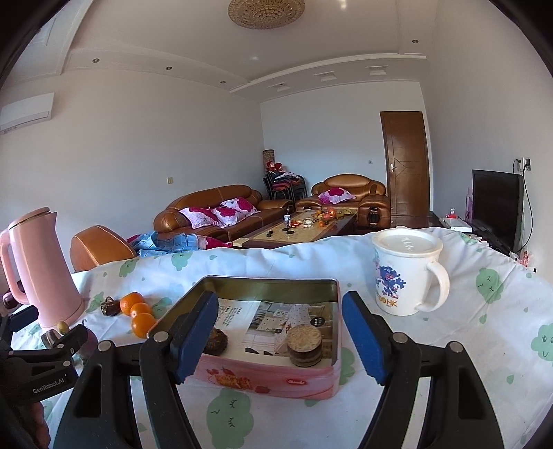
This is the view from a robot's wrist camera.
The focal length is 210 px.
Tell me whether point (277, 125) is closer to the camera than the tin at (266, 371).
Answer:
No
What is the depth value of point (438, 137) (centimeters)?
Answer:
253.6 cm
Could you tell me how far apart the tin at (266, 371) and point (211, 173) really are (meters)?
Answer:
3.543 m
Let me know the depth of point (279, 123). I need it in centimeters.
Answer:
424.6 cm
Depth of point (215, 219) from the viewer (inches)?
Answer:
98.7 in
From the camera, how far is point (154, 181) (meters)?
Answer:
2.412 m
